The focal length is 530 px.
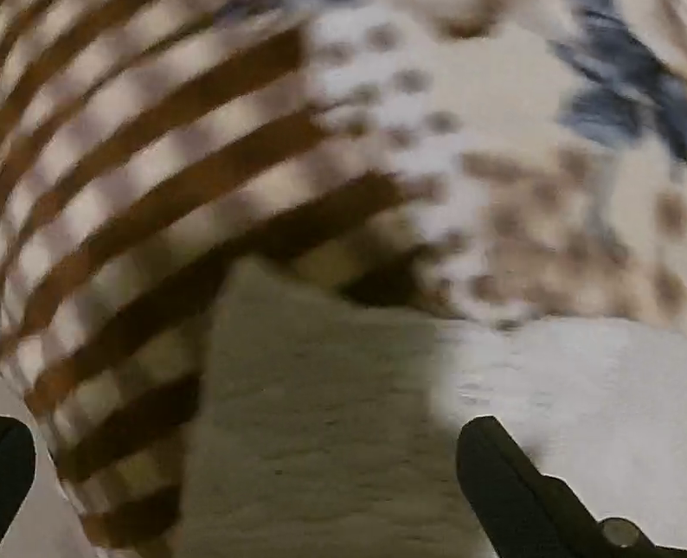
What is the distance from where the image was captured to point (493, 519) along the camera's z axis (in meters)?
0.104

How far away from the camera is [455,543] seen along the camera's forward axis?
14.9cm

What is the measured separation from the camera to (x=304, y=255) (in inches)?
6.21

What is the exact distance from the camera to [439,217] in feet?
0.549

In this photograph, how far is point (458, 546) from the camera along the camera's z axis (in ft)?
0.488

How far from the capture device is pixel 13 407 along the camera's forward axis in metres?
0.571

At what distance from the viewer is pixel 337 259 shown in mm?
159

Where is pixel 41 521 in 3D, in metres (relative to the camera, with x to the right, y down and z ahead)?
(-0.363, 0.311, 0.537)

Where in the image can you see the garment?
(328, 440)

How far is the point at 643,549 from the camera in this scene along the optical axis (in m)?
0.069
